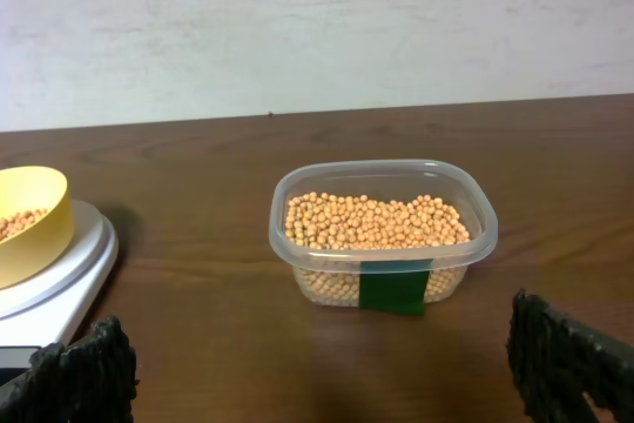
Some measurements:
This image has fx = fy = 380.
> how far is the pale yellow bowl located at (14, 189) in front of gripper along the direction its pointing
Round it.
The pale yellow bowl located at (14, 189): 9 in.
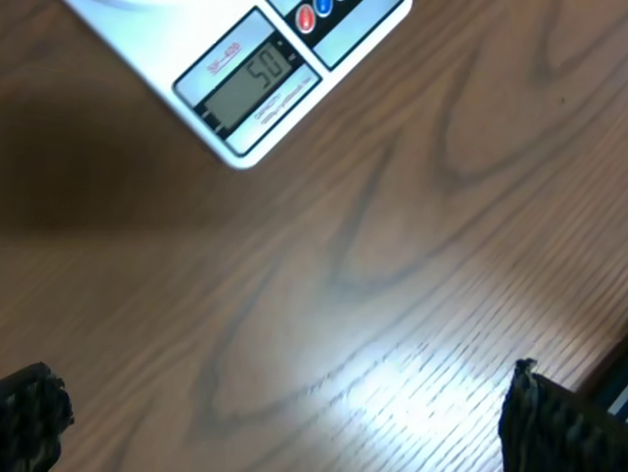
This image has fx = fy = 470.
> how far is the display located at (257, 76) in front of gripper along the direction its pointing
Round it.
The display located at (257, 76): 8 in.
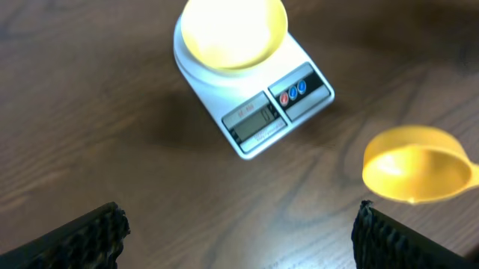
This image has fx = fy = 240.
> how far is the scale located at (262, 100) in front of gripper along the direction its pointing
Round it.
The scale located at (262, 100): 9 in.
